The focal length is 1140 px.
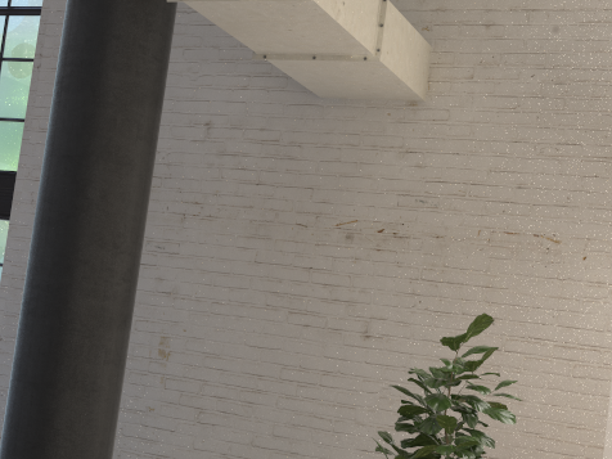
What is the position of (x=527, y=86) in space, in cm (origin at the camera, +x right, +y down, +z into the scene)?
(112, -72, 591)

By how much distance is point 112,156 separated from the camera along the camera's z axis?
517 centimetres

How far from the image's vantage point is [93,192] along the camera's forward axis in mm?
5134

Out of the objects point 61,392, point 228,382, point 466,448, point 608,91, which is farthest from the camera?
point 228,382

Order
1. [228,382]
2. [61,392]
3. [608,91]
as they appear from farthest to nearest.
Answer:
[228,382], [608,91], [61,392]

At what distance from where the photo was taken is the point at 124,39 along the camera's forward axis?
5213mm

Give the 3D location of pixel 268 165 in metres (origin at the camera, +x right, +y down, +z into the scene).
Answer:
(-0.21, -0.36, 6.37)

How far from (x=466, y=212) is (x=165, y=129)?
186 cm

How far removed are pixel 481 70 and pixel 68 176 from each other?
2244 millimetres

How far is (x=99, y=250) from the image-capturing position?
513 centimetres

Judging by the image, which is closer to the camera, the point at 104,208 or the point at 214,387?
the point at 104,208

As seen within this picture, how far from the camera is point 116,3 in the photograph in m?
5.22

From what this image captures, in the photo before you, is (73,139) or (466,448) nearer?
(466,448)

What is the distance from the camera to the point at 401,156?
6.10 metres

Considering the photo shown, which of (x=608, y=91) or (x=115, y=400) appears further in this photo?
(x=608, y=91)

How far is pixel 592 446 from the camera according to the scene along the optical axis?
5555 millimetres

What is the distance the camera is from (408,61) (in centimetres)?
575

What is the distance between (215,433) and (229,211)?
1242 mm

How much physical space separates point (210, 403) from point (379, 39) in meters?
2.27

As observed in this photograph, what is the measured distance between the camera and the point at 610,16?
19.1 ft

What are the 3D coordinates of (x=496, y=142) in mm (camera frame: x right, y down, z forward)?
(967, -445, 5928)

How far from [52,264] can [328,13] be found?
167 centimetres

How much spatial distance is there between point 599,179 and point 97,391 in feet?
8.67
